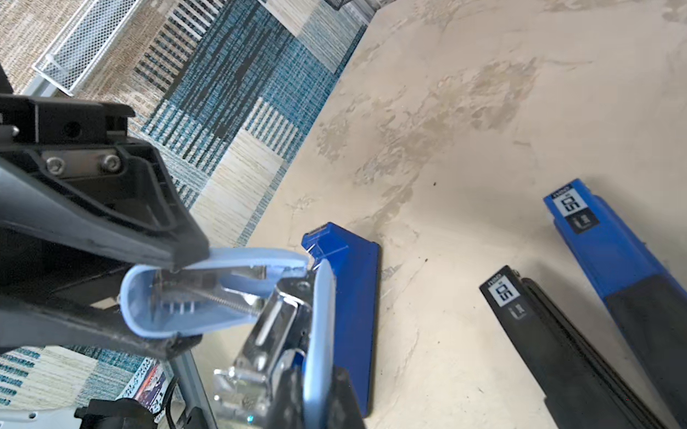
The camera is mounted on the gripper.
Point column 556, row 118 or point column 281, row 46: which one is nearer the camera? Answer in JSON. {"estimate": "point column 556, row 118"}
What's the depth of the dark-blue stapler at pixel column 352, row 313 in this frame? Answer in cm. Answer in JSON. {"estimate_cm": 33.4}
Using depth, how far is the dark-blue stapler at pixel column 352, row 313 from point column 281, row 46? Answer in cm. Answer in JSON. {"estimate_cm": 56.9}
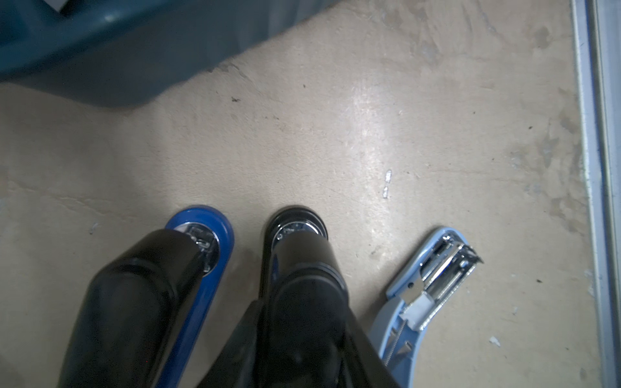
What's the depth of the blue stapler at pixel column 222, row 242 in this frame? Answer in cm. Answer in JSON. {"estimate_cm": 11.7}
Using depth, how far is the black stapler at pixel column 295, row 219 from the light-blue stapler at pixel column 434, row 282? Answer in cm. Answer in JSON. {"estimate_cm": 8.8}
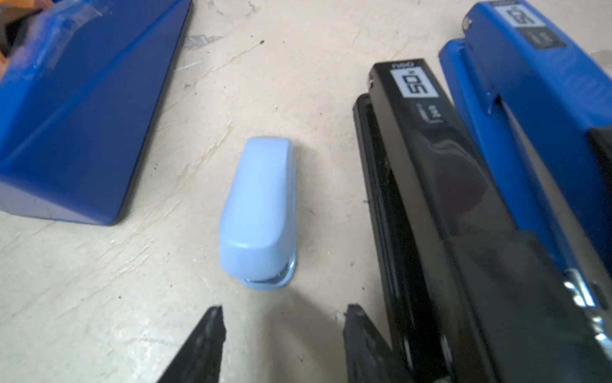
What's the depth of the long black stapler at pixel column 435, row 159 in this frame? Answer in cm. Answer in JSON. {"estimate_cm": 10.2}
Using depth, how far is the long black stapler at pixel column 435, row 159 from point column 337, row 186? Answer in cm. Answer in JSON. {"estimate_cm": 5.2}
